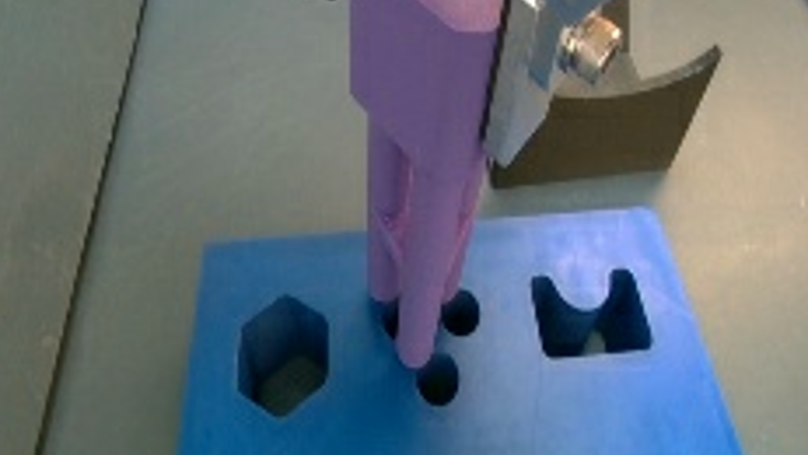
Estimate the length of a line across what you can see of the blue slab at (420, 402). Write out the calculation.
Real span ≈ 22.3 cm
Edges: (187, 402), (722, 402)
Span in the image = 722 - 187 = 535 px
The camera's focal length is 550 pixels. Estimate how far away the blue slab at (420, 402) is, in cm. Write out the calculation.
Distance from the camera = focal length * real span / span in the image = 550 * 22.3 / 535 = 22.9 cm
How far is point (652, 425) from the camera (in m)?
0.22
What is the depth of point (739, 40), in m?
0.41
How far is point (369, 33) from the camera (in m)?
0.14
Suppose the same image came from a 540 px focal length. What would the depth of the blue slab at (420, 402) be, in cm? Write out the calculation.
Distance from the camera = focal length * real span / span in the image = 540 * 22.3 / 535 = 22.5 cm
